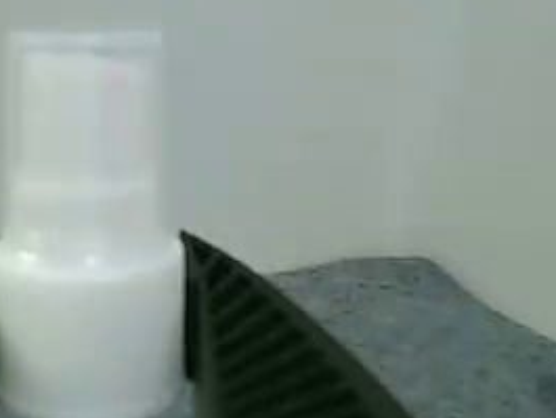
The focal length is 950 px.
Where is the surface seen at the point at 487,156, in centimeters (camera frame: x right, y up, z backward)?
(17.9, 4.7, -85.7)

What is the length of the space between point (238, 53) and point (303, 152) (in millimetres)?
124

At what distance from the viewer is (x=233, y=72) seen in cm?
71.0

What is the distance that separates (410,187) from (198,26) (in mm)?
320

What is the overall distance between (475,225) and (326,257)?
0.132 m

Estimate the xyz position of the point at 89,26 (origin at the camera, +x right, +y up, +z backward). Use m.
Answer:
(-0.122, 0.118, -0.601)

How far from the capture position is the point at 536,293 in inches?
33.16

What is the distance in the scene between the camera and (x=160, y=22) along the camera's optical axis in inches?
25.34

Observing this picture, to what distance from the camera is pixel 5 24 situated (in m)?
0.559

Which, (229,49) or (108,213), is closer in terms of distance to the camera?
(108,213)

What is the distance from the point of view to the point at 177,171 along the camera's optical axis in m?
0.708

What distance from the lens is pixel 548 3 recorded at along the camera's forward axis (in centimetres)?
79.8

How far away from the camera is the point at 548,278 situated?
2.732ft

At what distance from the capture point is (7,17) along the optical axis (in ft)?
1.835

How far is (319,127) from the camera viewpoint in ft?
2.624

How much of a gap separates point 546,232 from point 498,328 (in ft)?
0.292

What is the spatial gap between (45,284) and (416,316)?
0.709 meters

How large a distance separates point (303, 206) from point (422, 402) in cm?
21.3

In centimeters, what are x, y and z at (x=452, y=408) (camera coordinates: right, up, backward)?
(11.1, -12.8, -66.8)
